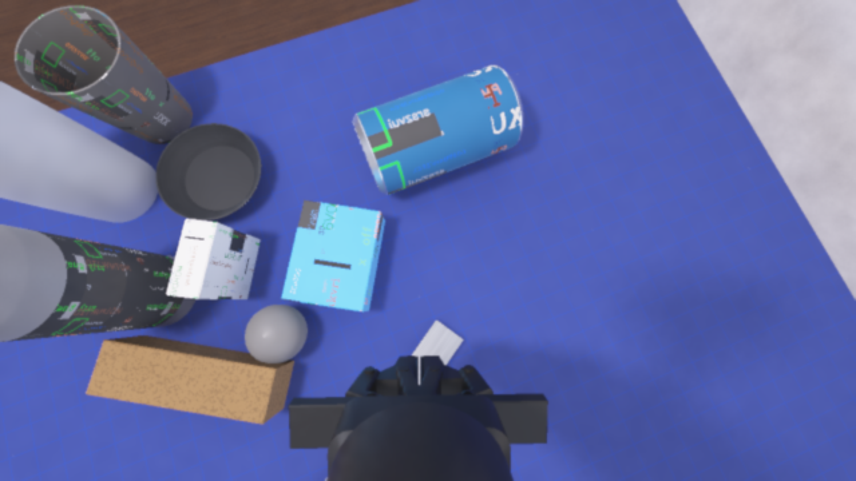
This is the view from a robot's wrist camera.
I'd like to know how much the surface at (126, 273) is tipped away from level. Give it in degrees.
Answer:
90 deg.
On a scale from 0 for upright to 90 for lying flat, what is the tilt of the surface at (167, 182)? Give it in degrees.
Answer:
36 deg.
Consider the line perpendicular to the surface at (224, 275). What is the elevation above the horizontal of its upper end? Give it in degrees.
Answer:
0 deg.
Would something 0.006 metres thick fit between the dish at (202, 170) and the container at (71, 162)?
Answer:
Yes.
